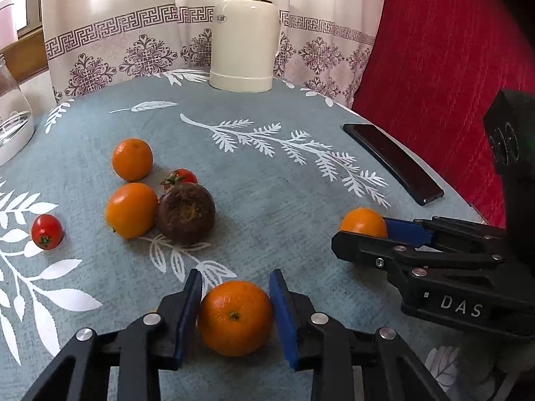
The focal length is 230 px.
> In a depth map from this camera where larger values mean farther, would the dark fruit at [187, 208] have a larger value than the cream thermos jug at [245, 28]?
No
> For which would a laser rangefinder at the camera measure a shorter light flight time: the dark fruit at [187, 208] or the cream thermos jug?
The dark fruit
